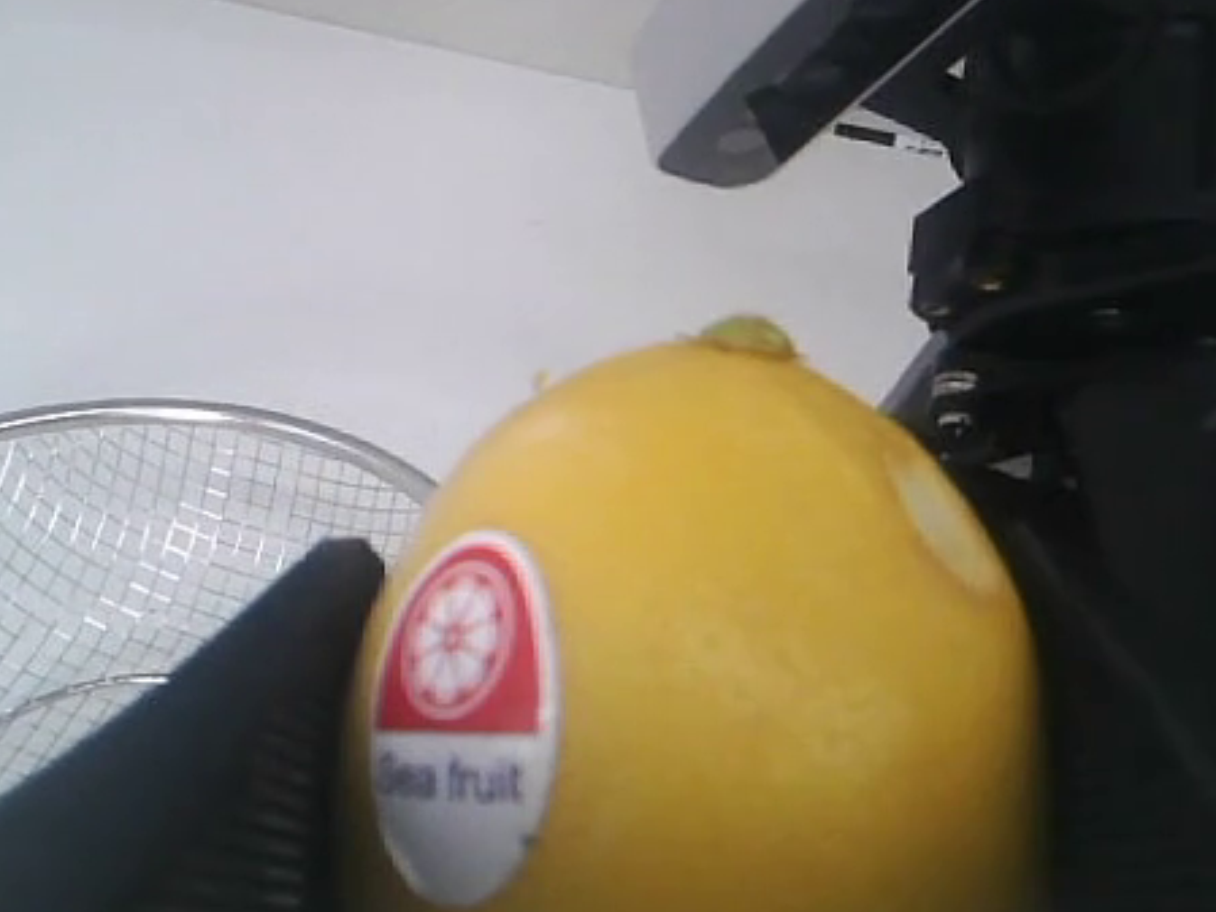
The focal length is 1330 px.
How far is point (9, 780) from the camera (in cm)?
34.4
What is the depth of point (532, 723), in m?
0.08
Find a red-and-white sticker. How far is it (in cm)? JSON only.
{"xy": [467, 726], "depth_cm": 8.4}
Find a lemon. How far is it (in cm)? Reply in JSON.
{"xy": [735, 634], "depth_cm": 8.4}
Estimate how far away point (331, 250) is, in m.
0.59
